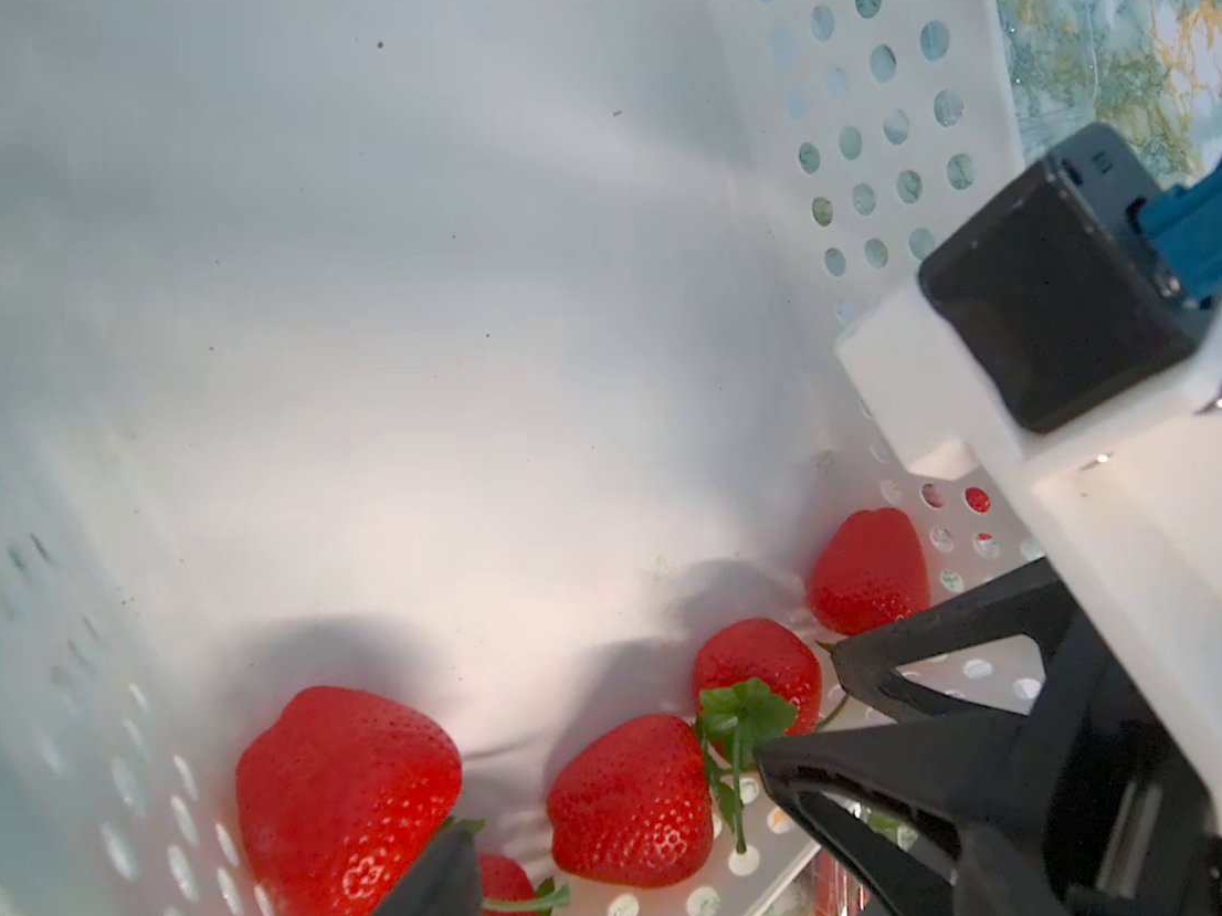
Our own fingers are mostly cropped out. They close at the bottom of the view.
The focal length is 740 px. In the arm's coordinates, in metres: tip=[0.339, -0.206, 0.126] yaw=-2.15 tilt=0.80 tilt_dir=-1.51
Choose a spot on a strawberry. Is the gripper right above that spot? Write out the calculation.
Strawberry: at (345, 800)
Spot straight below the gripper: (416, 664)
Offset right in the image ≈ -0.023 m
Offset up in the image ≈ -0.016 m
Image right, in the arm's axes = (cos(yaw), sin(yaw)) = (cos(-2.15), sin(-2.15)) = (-0.547, -0.837)
Image up, in the arm's axes = (-sin(yaw), cos(yaw)) = (0.837, -0.547)
Move = offset right × image right + offset up × image up = -0.023 × (-0.547, -0.837) + (-0.016) × (0.837, -0.547) = (-0.001, 0.028) m
Goal = tip + move = (0.339, -0.206) + (-0.001, 0.028) = (0.338, -0.178) m
Distance to move = √((-0.001)² + 0.028²) = 0.028 m
Lined up (within 0.02 m)? 0.028 ≥ 0.02, so no
